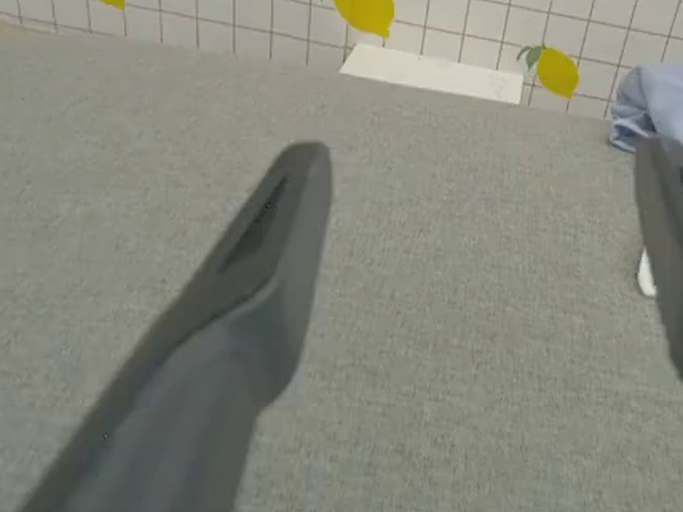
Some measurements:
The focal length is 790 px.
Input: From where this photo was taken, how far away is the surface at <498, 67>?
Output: ~95.4 cm
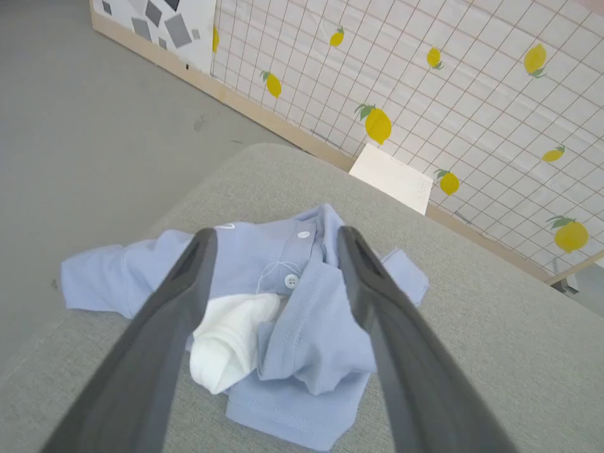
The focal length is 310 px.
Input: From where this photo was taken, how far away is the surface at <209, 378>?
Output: ~20.0 cm
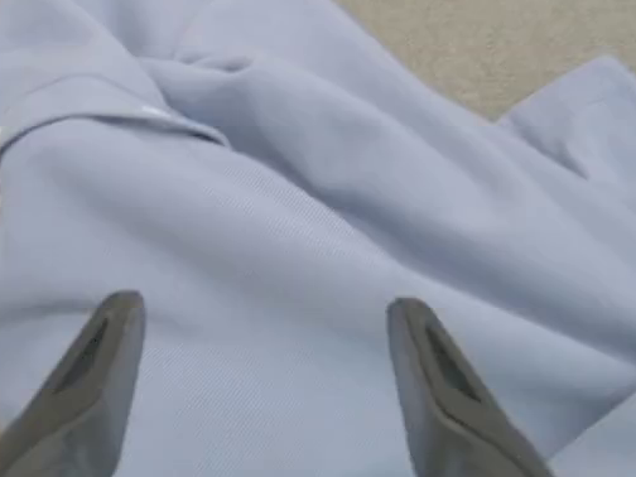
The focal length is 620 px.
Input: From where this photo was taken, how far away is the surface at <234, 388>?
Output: ~17.8 cm
